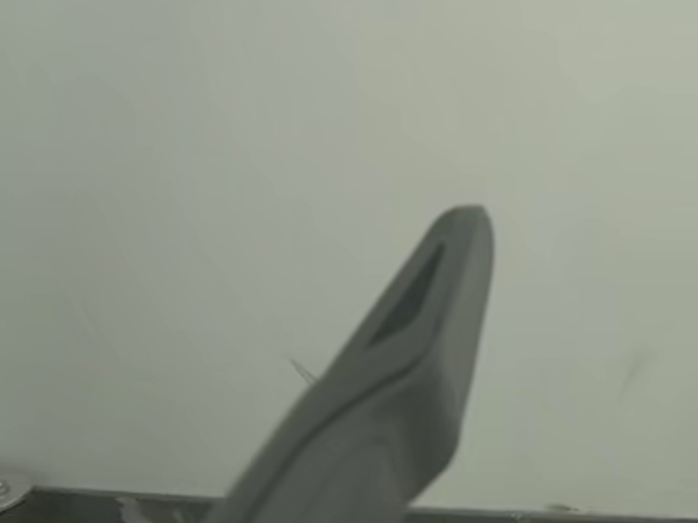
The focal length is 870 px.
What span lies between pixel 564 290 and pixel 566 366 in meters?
0.069

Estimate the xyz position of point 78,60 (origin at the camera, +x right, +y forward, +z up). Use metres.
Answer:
(-0.189, 0.727, 0.148)

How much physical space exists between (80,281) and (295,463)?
0.767 metres

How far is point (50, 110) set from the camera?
75.6cm

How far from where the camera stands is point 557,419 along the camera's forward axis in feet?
2.295

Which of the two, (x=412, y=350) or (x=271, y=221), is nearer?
(x=412, y=350)

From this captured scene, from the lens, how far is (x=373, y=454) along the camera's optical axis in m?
0.084

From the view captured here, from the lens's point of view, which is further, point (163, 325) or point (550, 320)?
point (163, 325)

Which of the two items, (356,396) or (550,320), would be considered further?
(550,320)

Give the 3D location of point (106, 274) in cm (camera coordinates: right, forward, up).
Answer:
(-18.8, 80.6, -1.0)

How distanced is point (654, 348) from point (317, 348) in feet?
0.912

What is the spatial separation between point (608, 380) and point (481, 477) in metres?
0.155

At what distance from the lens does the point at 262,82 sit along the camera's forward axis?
0.673m

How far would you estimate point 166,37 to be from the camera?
689 millimetres

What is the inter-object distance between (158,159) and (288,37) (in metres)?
0.153

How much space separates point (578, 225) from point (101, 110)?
1.209 ft

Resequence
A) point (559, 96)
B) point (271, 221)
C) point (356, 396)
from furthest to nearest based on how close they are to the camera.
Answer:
point (271, 221) → point (559, 96) → point (356, 396)

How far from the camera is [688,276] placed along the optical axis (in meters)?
0.601

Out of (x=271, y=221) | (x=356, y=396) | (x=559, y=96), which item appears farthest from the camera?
(x=271, y=221)

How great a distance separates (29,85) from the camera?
0.754 meters

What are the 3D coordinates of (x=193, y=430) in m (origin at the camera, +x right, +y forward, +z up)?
(-0.130, 0.851, -0.149)

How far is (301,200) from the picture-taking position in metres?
0.702

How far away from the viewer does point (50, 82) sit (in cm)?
74.5
